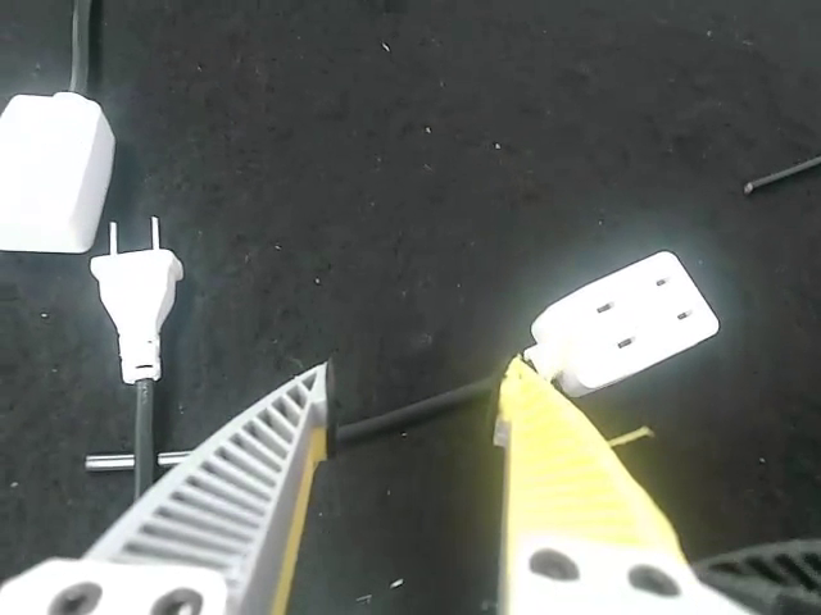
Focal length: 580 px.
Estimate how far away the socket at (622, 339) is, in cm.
17.2
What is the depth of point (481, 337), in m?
0.194
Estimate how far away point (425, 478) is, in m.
0.173
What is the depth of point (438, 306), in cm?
19.8
